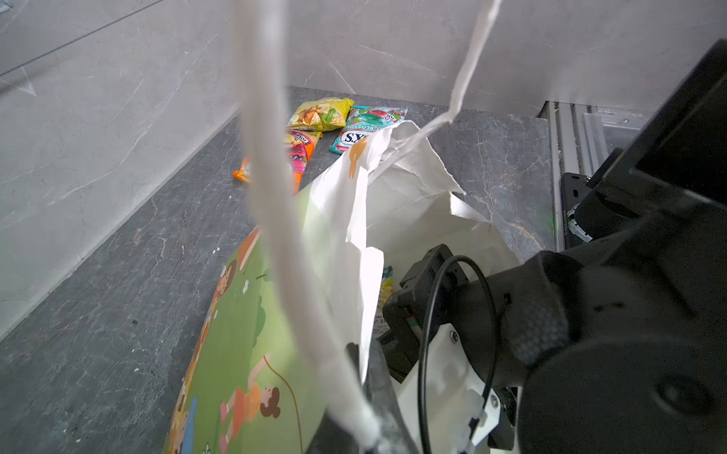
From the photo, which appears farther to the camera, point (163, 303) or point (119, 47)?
point (119, 47)

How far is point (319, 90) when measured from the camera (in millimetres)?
679

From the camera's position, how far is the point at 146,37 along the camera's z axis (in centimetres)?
46.9

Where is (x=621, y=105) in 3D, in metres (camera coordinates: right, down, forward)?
(0.531, -0.209, 0.519)

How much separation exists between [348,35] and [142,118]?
471mm

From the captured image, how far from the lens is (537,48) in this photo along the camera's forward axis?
501mm

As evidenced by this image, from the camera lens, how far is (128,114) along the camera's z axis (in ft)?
1.535

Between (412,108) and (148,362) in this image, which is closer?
(148,362)

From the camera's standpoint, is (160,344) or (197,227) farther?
(197,227)

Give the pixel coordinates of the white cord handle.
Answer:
(271, 197)

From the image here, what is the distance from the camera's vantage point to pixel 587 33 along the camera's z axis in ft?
1.505

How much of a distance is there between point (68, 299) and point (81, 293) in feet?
0.058

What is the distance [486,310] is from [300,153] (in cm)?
43.5

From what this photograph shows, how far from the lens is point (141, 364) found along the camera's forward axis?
324mm

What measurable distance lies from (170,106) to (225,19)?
0.246m

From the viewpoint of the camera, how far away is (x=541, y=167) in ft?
1.490

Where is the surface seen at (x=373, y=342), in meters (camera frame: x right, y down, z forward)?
(0.003, 0.039, 0.083)

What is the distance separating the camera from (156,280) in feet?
1.285
